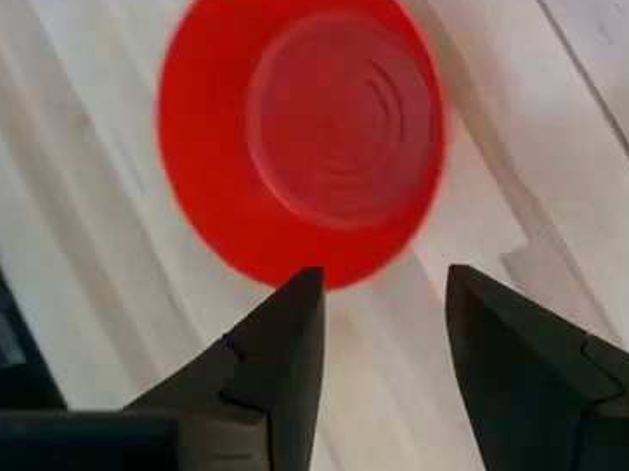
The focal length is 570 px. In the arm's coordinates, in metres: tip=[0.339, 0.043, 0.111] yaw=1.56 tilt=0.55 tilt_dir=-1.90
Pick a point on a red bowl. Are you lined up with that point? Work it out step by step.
Red bowl: at (300, 111)
Going straight down, the gripper lands at: (534, 202)
Offset right in the image ≈ -0.097 m
Offset up in the image ≈ 0.032 m
Image right, in the arm's axes = (cos(yaw), sin(yaw)) = (cos(1.56), sin(1.56)) = (0.011, 1.000)
Image up, in the arm's axes = (-sin(yaw), cos(yaw)) = (-1.000, 0.011)
Move = offset right × image right + offset up × image up = -0.097 × (0.011, 1.000) + 0.032 × (-1.000, 0.011) = (-0.033, -0.097) m
New position = tip + move = (0.339, 0.043) + (-0.033, -0.097) = (0.306, -0.054) m
Distance to move = √((-0.033)² + (-0.097)²) = 0.102 m
Lined up (within 0.02 m)? 0.102 ≥ 0.02, so no
